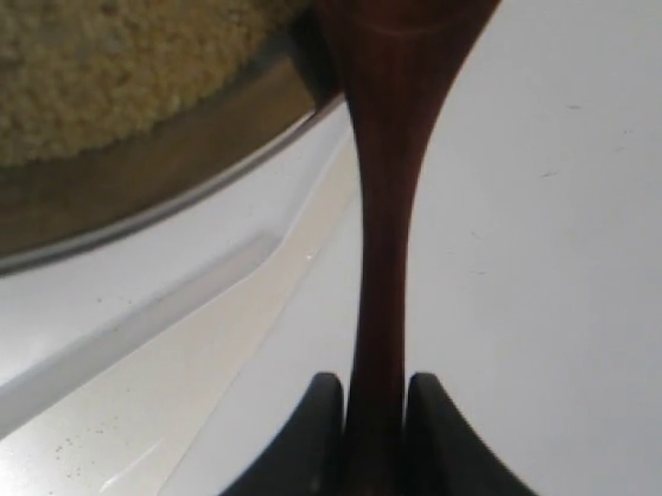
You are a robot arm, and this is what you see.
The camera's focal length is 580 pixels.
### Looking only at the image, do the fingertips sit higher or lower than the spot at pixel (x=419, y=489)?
higher

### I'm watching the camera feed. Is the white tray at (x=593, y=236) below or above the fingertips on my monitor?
above

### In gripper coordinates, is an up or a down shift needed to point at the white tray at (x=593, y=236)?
down

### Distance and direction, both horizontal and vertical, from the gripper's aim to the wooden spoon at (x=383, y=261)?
right 2mm, then up 34mm

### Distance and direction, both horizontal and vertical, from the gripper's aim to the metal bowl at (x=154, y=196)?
left 32mm, then up 50mm

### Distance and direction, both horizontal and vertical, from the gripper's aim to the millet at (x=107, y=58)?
left 35mm, then up 69mm

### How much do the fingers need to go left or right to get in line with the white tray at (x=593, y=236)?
right 149mm

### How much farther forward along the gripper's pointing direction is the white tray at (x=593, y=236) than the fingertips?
271mm

